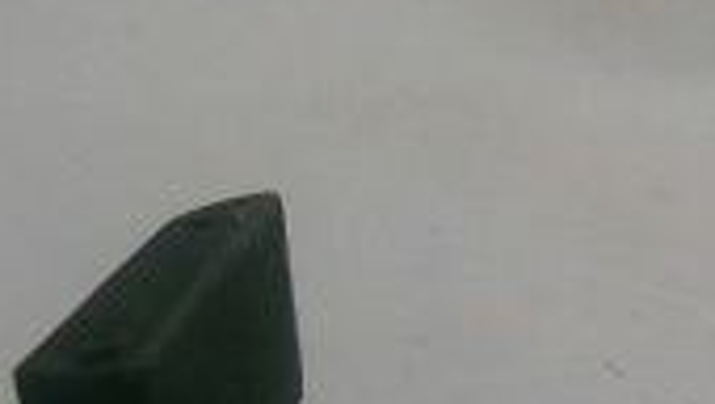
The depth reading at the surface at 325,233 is 0.207 m.
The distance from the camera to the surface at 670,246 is 0.208 m.
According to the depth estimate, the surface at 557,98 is 0.254 m from the camera.
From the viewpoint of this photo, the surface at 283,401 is 0.106 m away.
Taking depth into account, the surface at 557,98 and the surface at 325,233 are 0.086 m apart.
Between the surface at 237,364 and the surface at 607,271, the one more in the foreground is the surface at 237,364.
